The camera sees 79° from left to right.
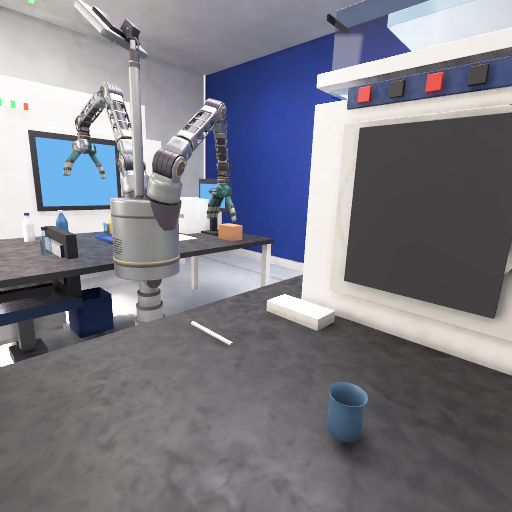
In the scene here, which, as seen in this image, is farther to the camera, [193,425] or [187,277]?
[187,277]

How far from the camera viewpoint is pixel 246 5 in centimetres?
351.2

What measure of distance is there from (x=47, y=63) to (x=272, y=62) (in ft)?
10.179

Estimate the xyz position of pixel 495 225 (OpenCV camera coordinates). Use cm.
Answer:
(54.6, -6.9, 71.1)

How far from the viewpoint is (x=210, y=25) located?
398.8cm

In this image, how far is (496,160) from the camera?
0.694 m

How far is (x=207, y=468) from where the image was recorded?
1.582 feet

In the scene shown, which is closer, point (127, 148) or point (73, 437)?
point (73, 437)

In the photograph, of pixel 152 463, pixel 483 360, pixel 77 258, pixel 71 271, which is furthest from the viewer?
pixel 77 258

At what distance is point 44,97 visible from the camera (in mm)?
3093

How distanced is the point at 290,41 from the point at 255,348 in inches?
188.84

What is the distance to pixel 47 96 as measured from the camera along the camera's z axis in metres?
3.108

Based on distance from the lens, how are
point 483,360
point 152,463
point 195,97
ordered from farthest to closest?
point 195,97
point 483,360
point 152,463

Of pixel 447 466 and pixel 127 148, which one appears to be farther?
pixel 127 148

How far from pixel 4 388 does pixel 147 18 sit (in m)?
4.632

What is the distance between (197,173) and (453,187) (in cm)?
577.2

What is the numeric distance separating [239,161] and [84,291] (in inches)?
142.83

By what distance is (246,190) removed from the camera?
5533mm

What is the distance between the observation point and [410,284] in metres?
0.857

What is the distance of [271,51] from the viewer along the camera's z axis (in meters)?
4.696

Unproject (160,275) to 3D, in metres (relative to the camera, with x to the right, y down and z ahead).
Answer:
(-0.502, 0.102, 1.640)

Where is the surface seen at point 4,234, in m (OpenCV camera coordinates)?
(-2.399, -0.205, 2.979)

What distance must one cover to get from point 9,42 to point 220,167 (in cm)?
380.9
